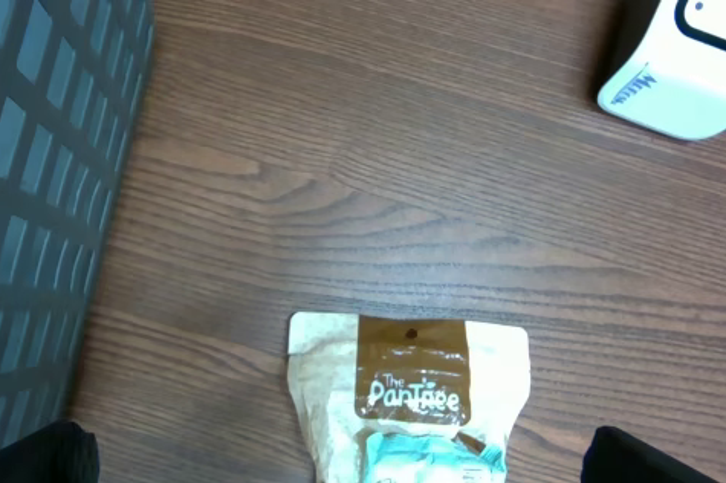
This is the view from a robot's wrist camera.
**Suppose a hand presses on the camera-view left side of the barcode and shoves it sideways; will the barcode go toward the gripper or away from the gripper?**
away from the gripper

**Which way should the barcode slide to get farther from the centre of the photo, left or right?**
right

**Which of the barcode or the snack pouch leaves more empty space between itself and the bottom of the image?**
the snack pouch

